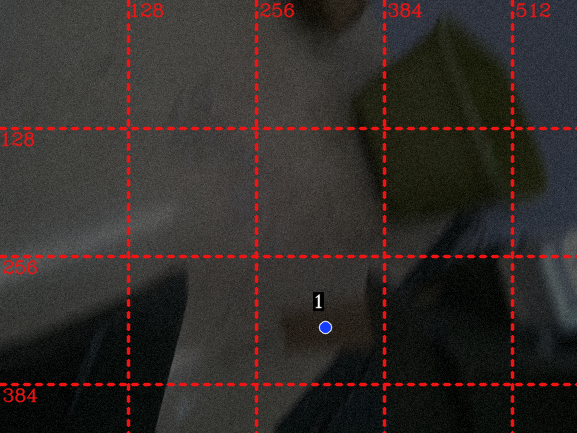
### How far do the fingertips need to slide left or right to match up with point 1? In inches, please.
right 1 inch

